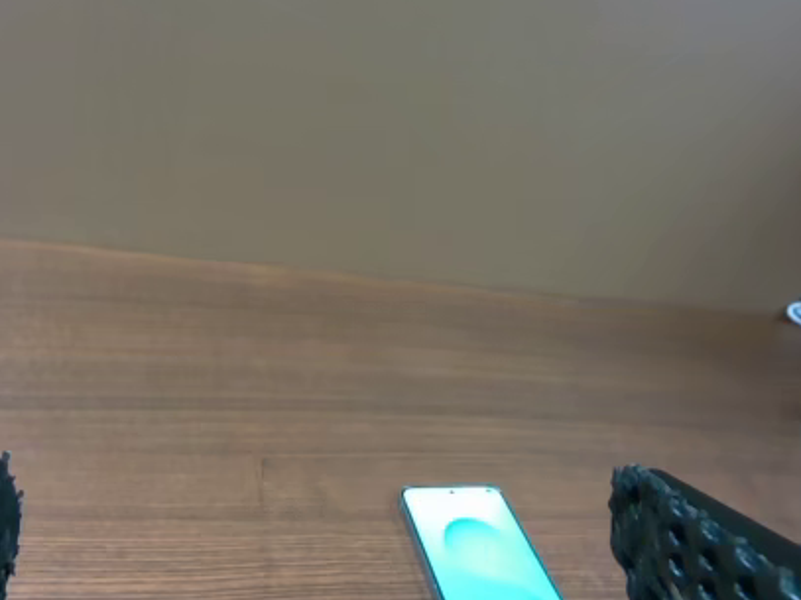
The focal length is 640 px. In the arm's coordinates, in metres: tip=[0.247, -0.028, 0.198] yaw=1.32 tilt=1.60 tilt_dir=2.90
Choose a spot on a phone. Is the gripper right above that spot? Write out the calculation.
Phone: at (491, 577)
Spot straight below the gripper: below the image
Gap right in the image ≈ 0.132 m
Gap up in the image ≈ 0.174 m
Image right, in the arm's axes = (cos(yaw), sin(yaw)) = (cos(1.32), sin(1.32)) = (0.248, 0.969)
Image up, in the arm's axes = (-sin(yaw), cos(yaw)) = (-0.969, 0.248)
Move = gap right * image right + gap up * image up = 0.132 * (0.248, 0.969) + 0.174 * (-0.969, 0.248) = (-0.136, 0.171) m
Goal = tip + move = (0.247, -0.028) + (-0.136, 0.171) = (0.111, 0.143) m
Distance to move = sqrt((-0.136)^2 + 0.171^2) = 0.218 m
Lined up (within 0.02 m)? 0.218 >= 0.02, so no
